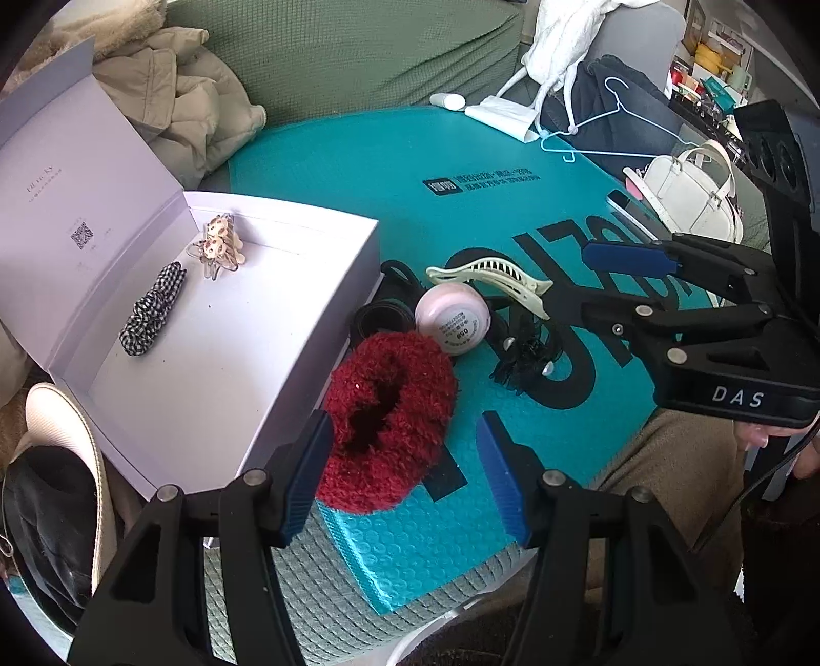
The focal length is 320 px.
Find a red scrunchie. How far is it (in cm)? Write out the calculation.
Pixel: (391, 396)
Opposite edges: (324, 405), (443, 440)
Span in the image = √((443 − 324)² + (440 − 405)²) = 124 px
Real span ≈ 6.2 cm
Distance from the camera = focal length × real span ÷ span in the image = 320 × 6.2 ÷ 124 = 16.0 cm
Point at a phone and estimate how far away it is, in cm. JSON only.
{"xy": [628, 211], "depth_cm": 38.5}
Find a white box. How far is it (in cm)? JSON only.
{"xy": [229, 382], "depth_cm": 20.0}
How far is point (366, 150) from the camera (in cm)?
39.5
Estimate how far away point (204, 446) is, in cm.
17.3
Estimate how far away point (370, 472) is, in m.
0.137
